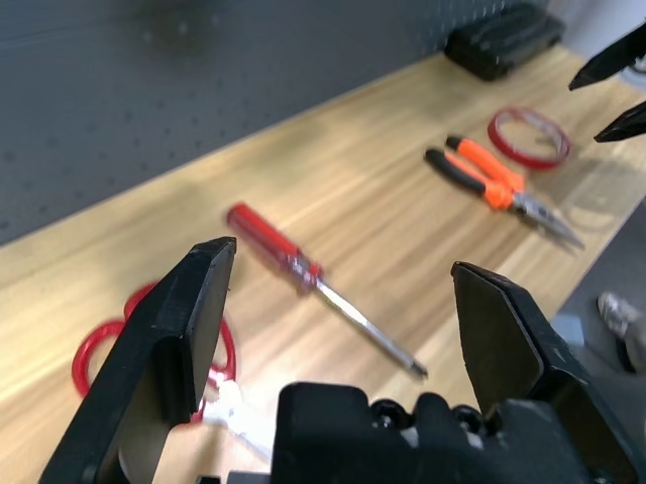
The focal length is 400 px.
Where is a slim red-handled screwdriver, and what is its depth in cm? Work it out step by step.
Pixel: (273, 246)
Edge pixels: (233, 208), (409, 370)
Apparent size = sqrt((409 - 233)**2 + (370 - 208)**2) = 239 px
Physical size ~ 16.4 cm
Distance = focal length * physical size / apparent size = 400 * 16.4 / 239 = 27.4 cm
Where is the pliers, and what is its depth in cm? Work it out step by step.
Pixel: (497, 184)
Edge pixels: (449, 151), (579, 239)
Apparent size = sqrt((579 - 449)**2 + (239 - 151)**2) = 157 px
Physical size ~ 13.7 cm
Distance = focal length * physical size / apparent size = 400 * 13.7 / 157 = 34.9 cm
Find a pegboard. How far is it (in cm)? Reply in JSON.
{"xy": [122, 90], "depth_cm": 25.6}
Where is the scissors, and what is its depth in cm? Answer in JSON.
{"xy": [229, 410], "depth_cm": 23.1}
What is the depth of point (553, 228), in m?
0.332
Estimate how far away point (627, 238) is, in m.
1.058
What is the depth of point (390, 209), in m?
0.336
